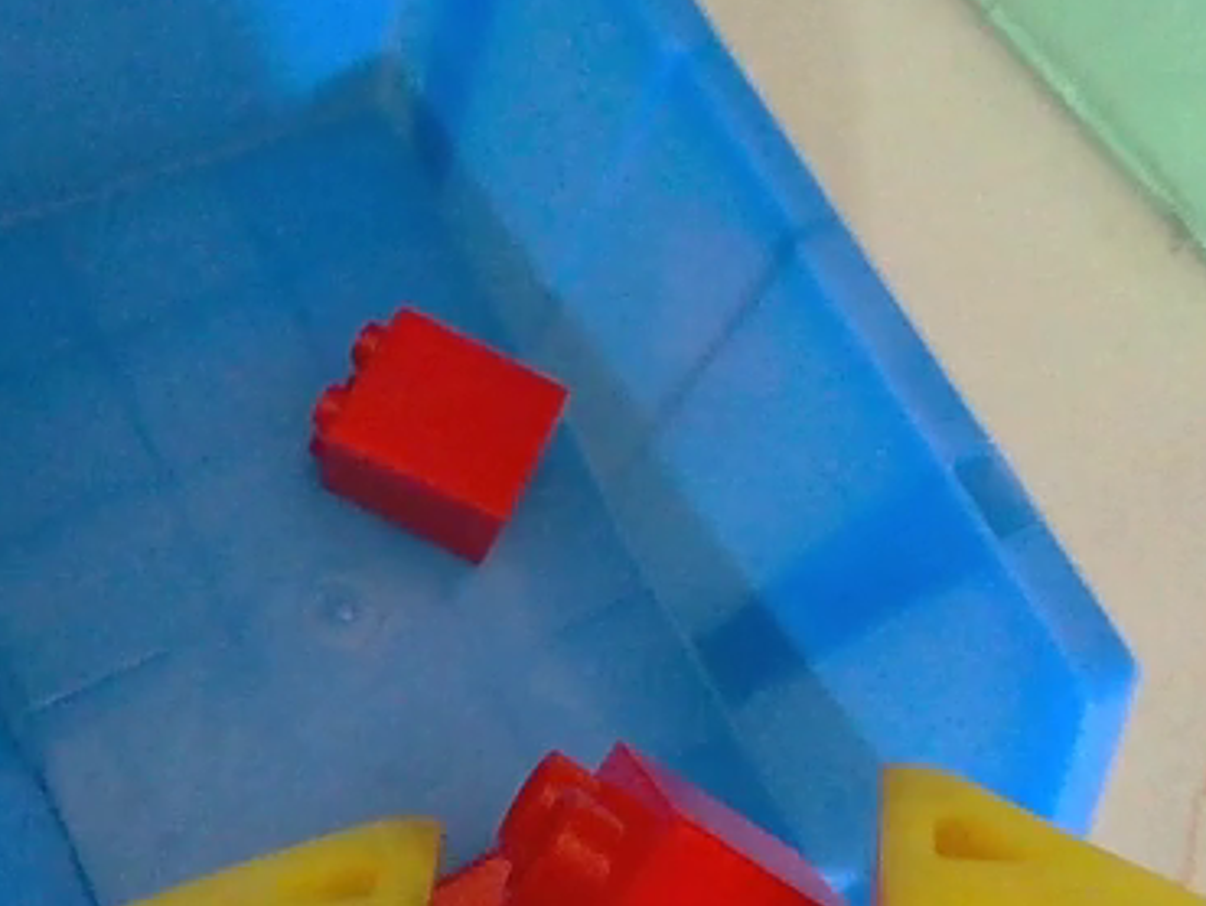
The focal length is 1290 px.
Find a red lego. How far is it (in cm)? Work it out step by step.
Location: (431, 438)
Edges: (342, 385), (529, 478)
Size in the image = √((529 − 342)² + (478 − 385)²) = 209 px
Physical size ≈ 4.1 cm
Depth = focal length × physical size ÷ size in the image = 1290 × 4.1 ÷ 209 = 25.3 cm
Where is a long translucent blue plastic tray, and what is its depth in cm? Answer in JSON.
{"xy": [34, 89], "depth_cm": 23.4}
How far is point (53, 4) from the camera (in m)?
0.22
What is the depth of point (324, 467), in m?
0.26
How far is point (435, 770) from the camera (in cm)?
25.2
